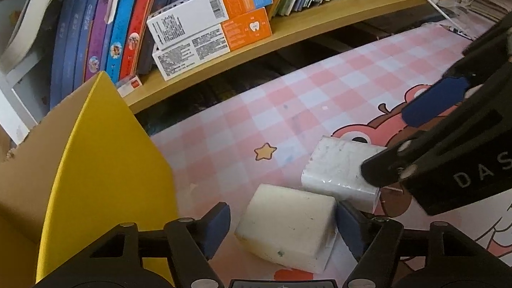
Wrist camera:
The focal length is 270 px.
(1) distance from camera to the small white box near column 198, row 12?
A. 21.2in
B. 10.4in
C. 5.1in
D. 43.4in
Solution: B
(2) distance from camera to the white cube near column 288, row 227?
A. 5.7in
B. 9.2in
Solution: A
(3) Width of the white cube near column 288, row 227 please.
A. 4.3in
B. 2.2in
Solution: B
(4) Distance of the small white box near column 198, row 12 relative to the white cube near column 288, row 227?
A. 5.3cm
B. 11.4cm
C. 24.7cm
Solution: C
